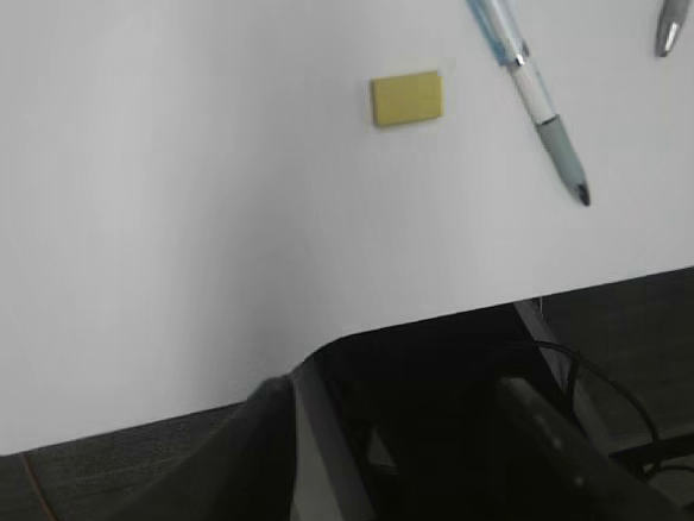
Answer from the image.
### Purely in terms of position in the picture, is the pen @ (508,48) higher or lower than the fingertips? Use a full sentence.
The pen @ (508,48) is higher in the picture.

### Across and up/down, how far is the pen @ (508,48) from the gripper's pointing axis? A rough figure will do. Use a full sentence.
Aligning the claw with the pen @ (508,48) in the tool frame takes 6 cm to the right and 7 cm up.

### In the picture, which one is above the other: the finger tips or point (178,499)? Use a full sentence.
In the picture, the finger tips are above point (178,499).

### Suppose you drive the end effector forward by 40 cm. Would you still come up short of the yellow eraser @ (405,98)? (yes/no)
no

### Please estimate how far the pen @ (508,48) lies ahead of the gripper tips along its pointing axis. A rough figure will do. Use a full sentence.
The gripper's remaining advance to be level with the pen @ (508,48) is 19 cm.

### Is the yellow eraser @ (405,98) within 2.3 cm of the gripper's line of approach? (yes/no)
no

